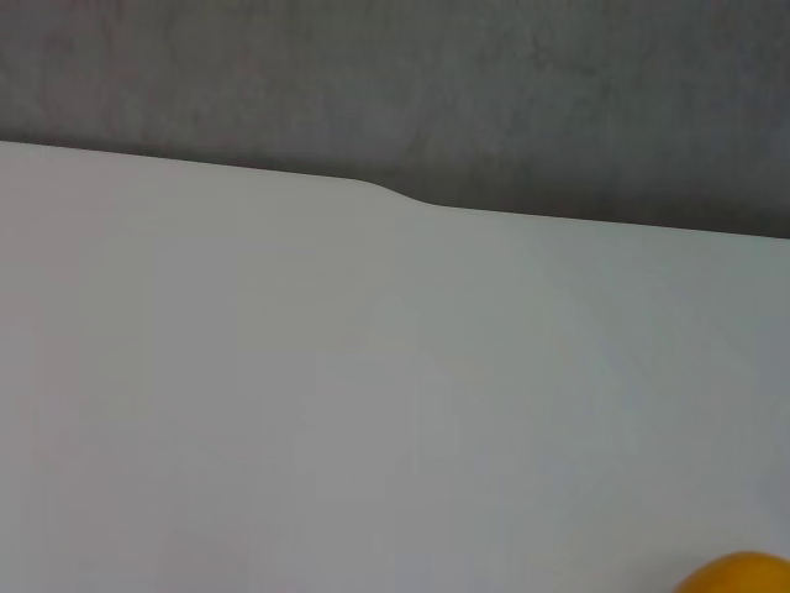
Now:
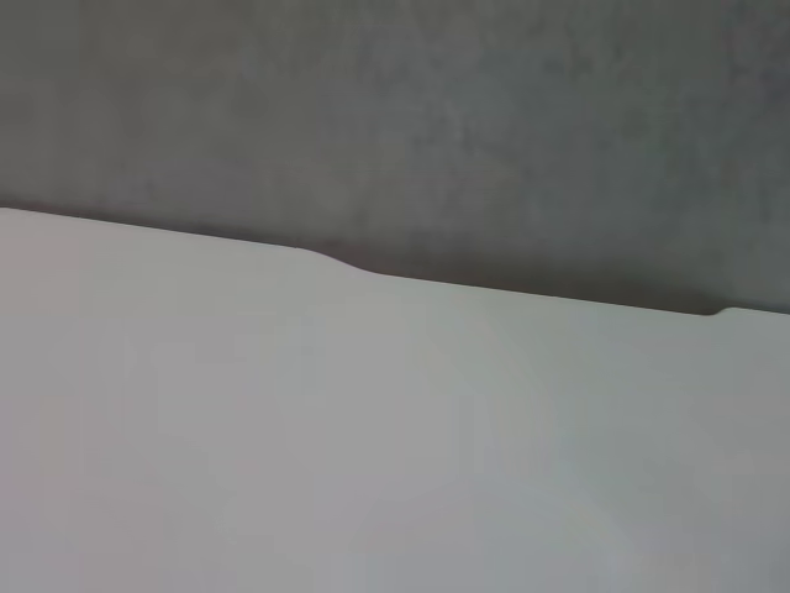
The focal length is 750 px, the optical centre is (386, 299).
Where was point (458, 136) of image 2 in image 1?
[528, 51]
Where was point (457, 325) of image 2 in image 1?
[524, 260]
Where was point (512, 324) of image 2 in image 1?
[584, 256]
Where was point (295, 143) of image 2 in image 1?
[349, 68]
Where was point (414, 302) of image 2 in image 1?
[478, 235]
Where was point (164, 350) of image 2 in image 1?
[220, 300]
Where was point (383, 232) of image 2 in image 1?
[445, 158]
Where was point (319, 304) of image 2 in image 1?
[377, 242]
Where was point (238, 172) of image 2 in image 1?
[291, 101]
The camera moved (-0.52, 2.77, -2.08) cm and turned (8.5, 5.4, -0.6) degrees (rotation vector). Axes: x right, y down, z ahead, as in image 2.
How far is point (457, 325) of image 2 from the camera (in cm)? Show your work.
In image 1: (524, 260)
Lens distortion: small
Corrected for the turn = (524, 260) rotated by (-8.5, -5.4, 0.6) degrees = (452, 372)
Shift in y = 372 - 325 = 47 px
Pixels from centre = 372 - 299 = 73 px
Depth = (focal length * move down - pixels from centre * move ahead) / shift = (750 * 2.77 - 73 * (-2.08)) / 47 = (2077.5 - (-151.84)) / 47 = 2229.34 / 47 = 47.4 cm
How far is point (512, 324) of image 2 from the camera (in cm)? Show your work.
In image 1: (584, 256)
Lens distortion: small
Corrected for the turn = (584, 256) rotated by (-8.5, -5.4, 0.6) degrees = (510, 369)
Shift in y = 369 - 324 = 45 px
Pixels from centre = 369 - 299 = 70 px
Depth = (focal length * move down - pixels from centre * move ahead) / shift = (750 * 2.77 - 70 * (-2.08)) / 45 = (2077.5 - (-145.6)) / 45 = 2223.1 / 45 = 49.4 cm
